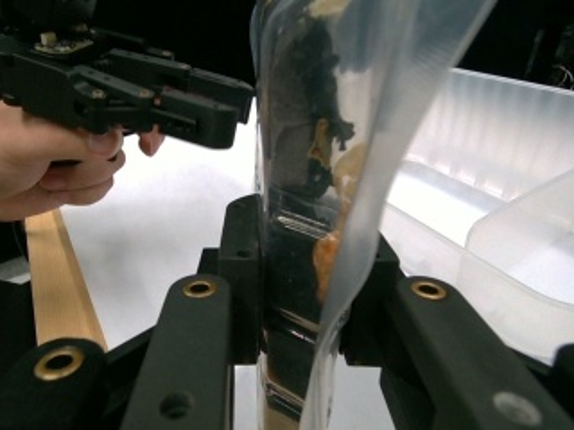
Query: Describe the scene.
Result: Black gripper jaws at the bottom of the view are around a clear plastic bag with dark and orange-brown patches visible in it. A hand on the left holds another black gripper device. Clear plastic containers sit on a white surface to the right, and a strip of light wood is at the left.
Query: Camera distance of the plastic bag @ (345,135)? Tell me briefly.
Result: Depth: 6.9 centimetres.
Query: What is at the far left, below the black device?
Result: A person's hand
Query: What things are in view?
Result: Clear plastic bag, black grippers, a hand, clear plastic containers, wooden strip, white surface
